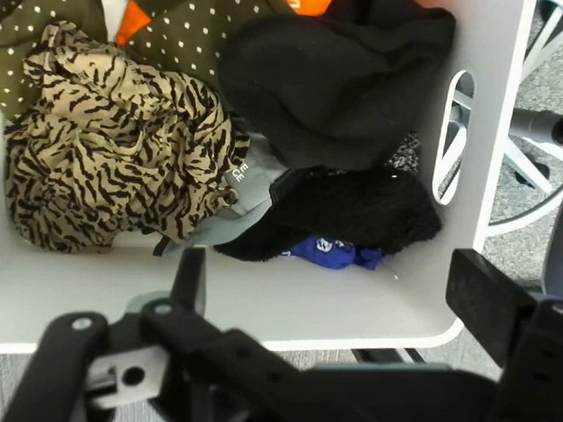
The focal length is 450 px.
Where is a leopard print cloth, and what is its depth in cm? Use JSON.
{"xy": [124, 144], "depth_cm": 37.2}
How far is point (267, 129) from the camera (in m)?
0.342
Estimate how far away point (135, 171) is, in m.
0.373
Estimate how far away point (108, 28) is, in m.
0.373
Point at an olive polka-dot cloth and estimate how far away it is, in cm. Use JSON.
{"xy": [8, 5], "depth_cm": 33.3}
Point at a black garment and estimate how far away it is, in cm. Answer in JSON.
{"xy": [328, 77], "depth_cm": 32.8}
